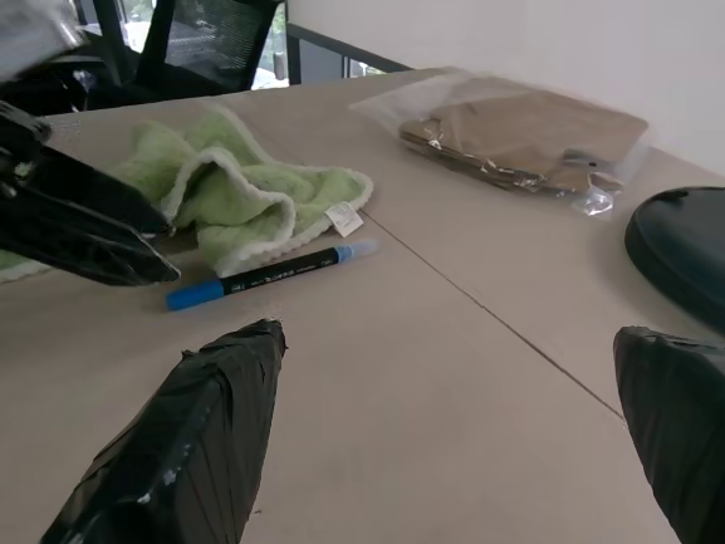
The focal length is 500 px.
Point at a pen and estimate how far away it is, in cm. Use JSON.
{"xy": [214, 289], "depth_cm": 29.8}
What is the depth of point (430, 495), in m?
0.214
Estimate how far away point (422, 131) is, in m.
0.481
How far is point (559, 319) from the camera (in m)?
0.311
